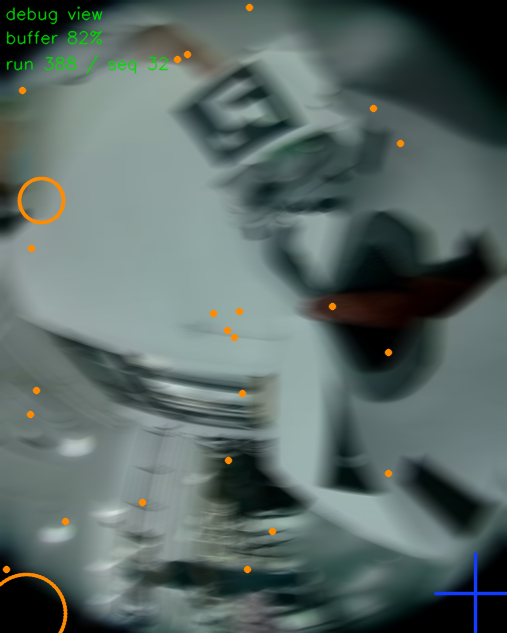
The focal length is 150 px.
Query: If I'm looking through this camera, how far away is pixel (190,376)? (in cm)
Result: Around 183cm.
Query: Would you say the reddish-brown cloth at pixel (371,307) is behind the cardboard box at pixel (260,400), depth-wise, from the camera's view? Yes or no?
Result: no
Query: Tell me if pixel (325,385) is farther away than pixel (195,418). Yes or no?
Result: no
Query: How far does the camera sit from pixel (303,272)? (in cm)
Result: 14cm.
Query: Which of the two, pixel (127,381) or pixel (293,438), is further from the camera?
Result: Pixel (127,381), by depth.
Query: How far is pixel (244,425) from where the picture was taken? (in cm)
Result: 312cm or so.
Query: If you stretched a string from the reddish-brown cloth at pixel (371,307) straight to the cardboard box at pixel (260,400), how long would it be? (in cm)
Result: The distance is about 101cm.
